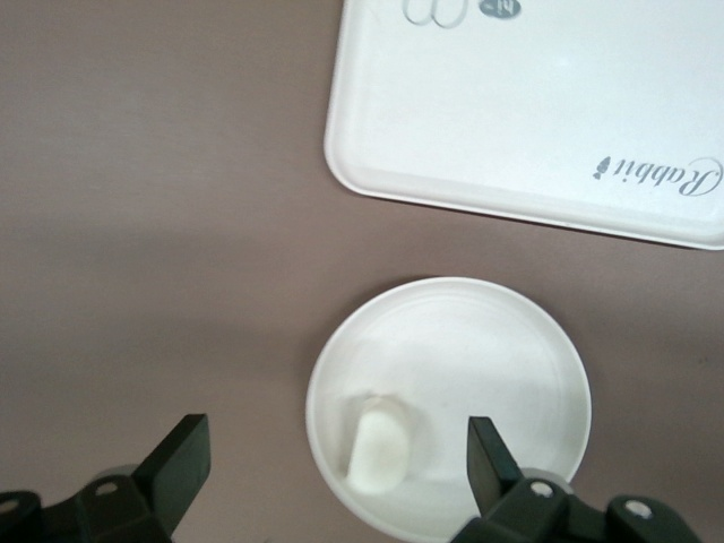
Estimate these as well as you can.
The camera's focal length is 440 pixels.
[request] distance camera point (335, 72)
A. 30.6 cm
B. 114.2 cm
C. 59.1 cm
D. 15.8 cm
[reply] A
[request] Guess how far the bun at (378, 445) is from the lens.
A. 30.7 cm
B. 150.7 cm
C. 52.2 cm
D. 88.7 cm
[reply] A
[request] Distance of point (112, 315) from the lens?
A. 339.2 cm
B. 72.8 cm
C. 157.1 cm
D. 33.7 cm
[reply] D
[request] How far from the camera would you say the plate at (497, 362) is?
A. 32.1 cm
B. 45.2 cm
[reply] A
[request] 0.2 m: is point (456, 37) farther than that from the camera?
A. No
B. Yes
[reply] B
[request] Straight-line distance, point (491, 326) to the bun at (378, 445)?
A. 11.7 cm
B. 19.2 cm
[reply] A
